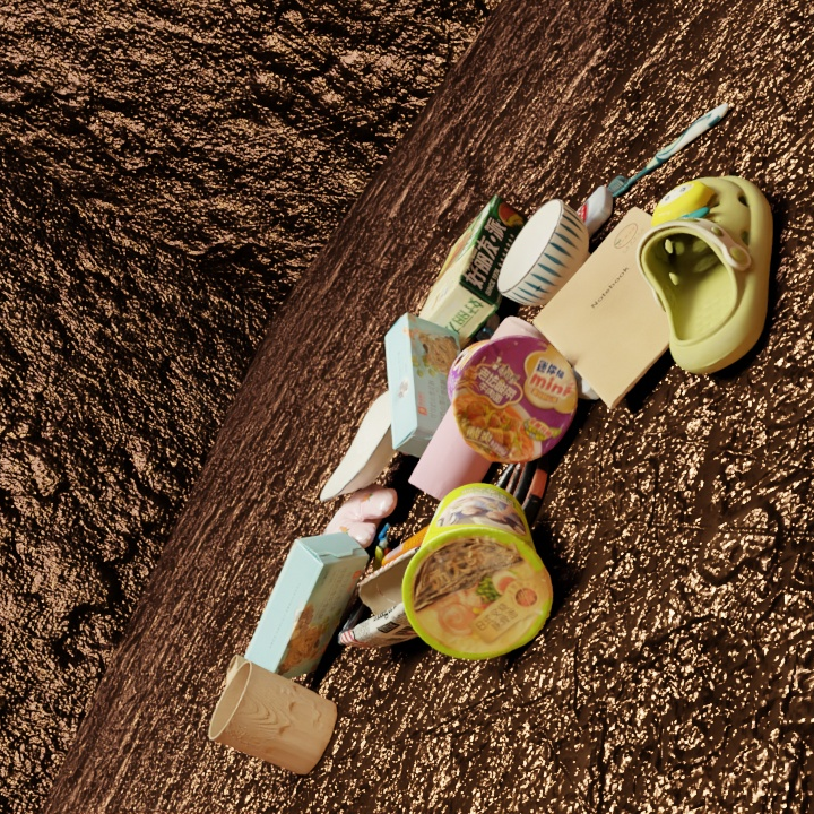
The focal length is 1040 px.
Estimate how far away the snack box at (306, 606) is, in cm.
115.7
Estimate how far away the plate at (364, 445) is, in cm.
125.8
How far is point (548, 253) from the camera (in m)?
1.075
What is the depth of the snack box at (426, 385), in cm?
117.9
